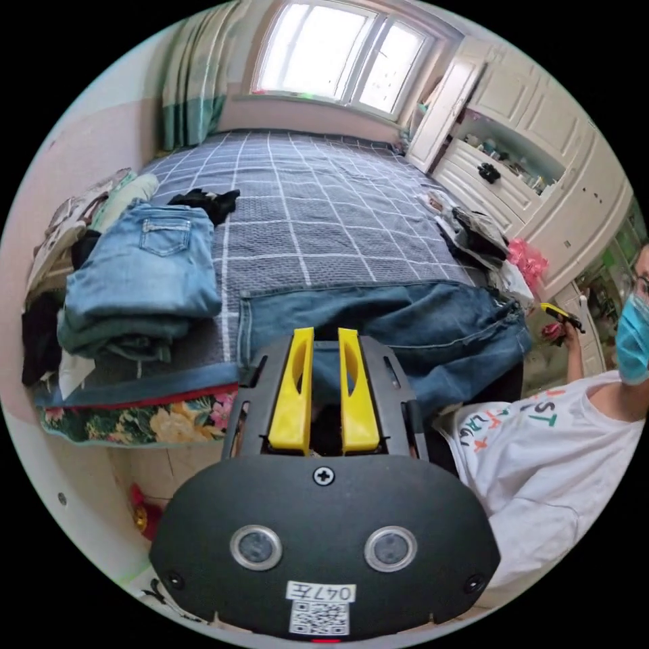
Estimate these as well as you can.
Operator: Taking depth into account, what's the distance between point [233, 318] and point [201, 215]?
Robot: 40.2 cm
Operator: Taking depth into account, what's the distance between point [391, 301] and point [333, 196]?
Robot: 66.1 cm
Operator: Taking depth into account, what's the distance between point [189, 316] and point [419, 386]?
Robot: 55.9 cm
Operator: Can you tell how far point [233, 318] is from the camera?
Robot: 38.8 cm
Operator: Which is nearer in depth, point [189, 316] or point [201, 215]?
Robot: point [189, 316]
